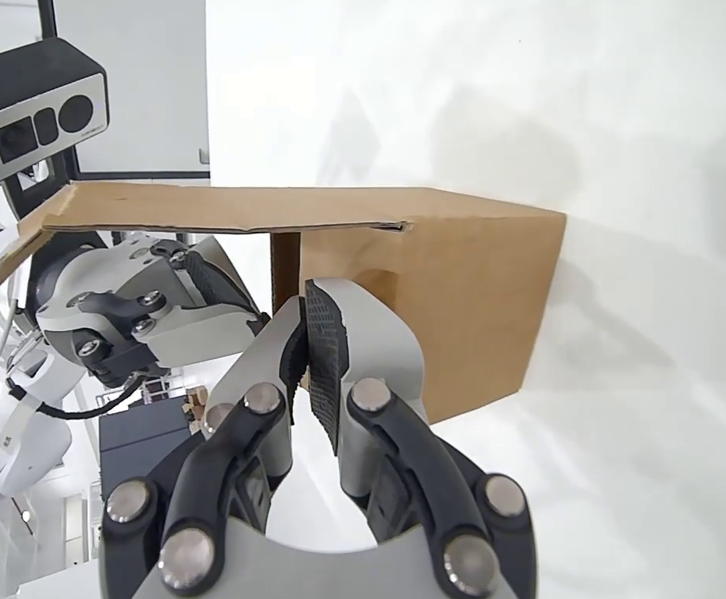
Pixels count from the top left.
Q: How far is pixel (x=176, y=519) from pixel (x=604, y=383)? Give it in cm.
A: Around 14.5 cm
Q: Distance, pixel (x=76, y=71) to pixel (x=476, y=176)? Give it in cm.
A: Around 18.2 cm
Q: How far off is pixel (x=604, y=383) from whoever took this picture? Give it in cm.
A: Around 14.0 cm
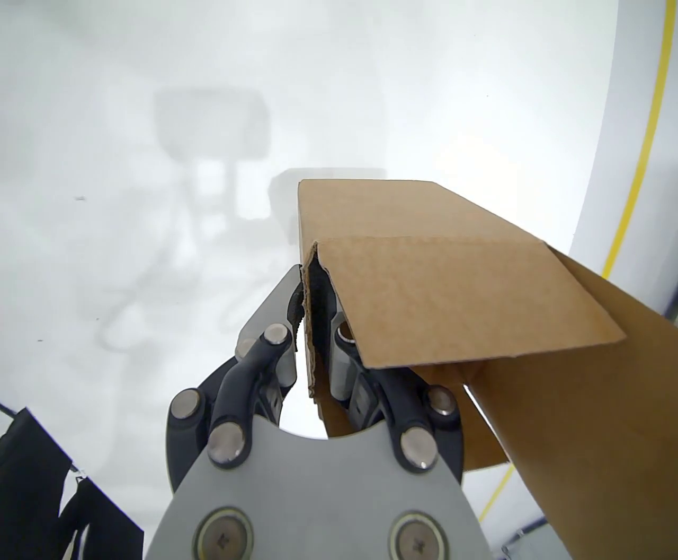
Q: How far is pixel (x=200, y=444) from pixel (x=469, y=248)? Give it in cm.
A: Around 10.6 cm
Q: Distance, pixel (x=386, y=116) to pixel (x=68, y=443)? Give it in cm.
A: Around 43.4 cm
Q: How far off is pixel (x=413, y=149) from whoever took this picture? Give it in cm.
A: Around 20.1 cm
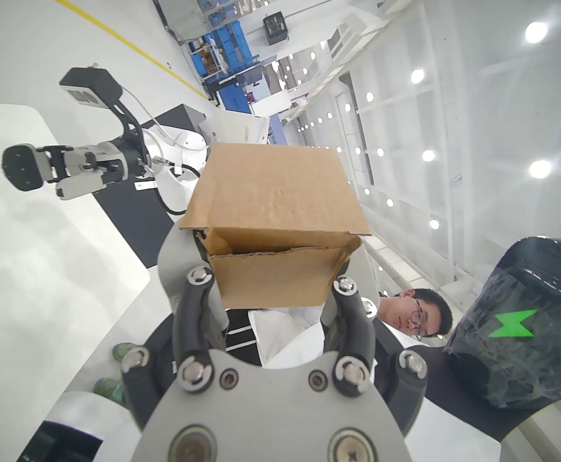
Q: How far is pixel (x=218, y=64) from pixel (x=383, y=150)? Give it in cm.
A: Around 532.3 cm
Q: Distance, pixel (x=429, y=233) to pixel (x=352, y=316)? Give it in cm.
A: Around 627.0 cm
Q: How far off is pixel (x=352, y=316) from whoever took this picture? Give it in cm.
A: Around 7.8 cm
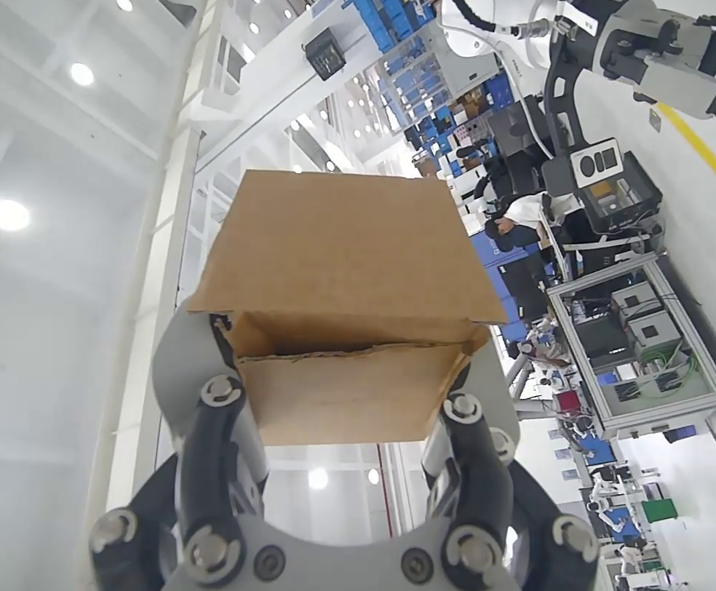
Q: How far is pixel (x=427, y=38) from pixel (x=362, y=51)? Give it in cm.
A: Around 149.4 cm
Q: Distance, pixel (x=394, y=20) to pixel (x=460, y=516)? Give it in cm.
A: Around 796.2 cm
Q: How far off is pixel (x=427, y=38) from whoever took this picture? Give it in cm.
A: Around 568.9 cm
